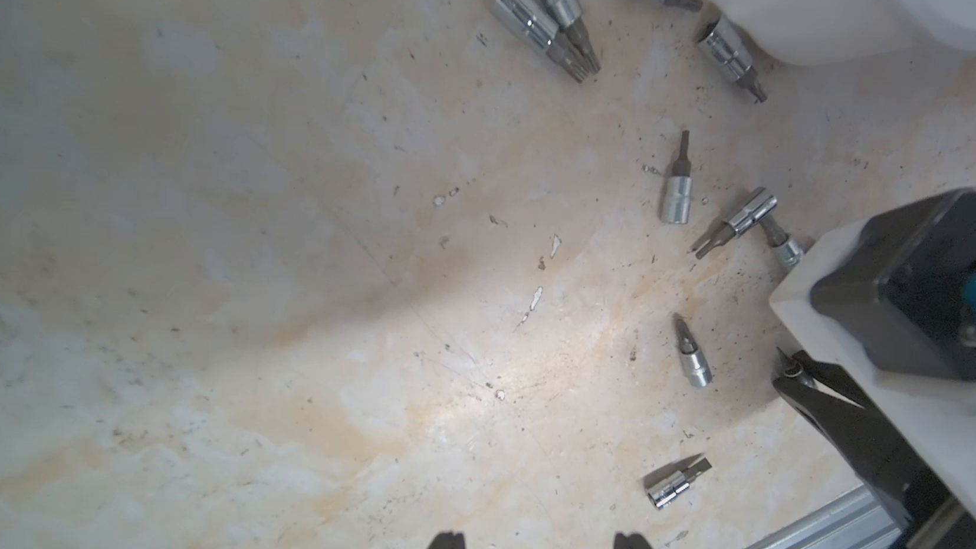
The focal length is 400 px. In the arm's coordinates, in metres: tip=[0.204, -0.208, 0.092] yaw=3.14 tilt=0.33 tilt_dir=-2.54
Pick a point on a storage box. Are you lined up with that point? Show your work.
Storage box: pixel (867, 0)
Spot straight below the gripper: (472, 384)
Offset right in the picture ≈ 0.095 m
Offset up in the picture ≈ 0.118 m
Picture right, in the arm's axes = (cos(yaw), sin(yaw)) = (cos(3.14), sin(3.14)) = (-1.000, 0.002)
Picture up, in the arm's axes = (-sin(yaw), cos(yaw)) = (-0.002, -1.000)
Move = offset right * picture right + offset up * picture up = 0.095 * (-1.000, 0.002) + 0.118 * (-0.002, -1.000) = (-0.095, -0.118) m
Goal = tip + move = (0.204, -0.208) + (-0.095, -0.118) = (0.109, -0.326) m
Length of the move = sqrt((-0.095)^2 + (-0.118)^2) = 0.151 m
Lined up (within 0.02 m)? 0.151 >= 0.02, so no
